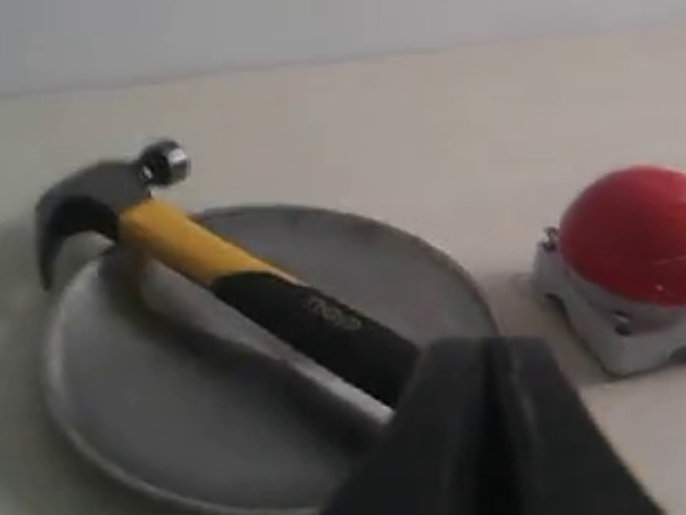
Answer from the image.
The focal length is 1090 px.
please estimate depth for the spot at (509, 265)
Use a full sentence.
The distance between the lens and the spot at (509, 265) is 581 millimetres.
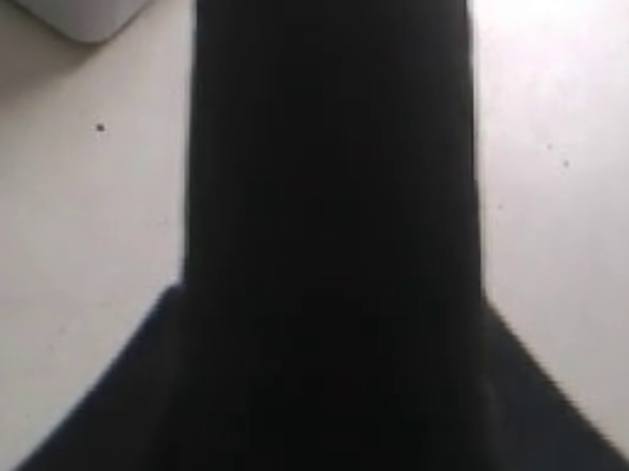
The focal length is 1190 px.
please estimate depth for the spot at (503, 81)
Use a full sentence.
The distance between the lens and the spot at (503, 81) is 308 millimetres.
